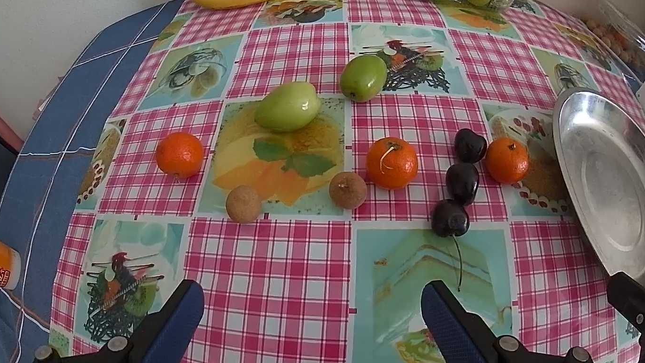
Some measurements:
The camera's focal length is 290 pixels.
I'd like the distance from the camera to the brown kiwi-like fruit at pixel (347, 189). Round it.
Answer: 19cm.
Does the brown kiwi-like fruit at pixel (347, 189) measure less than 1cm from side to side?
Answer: No.
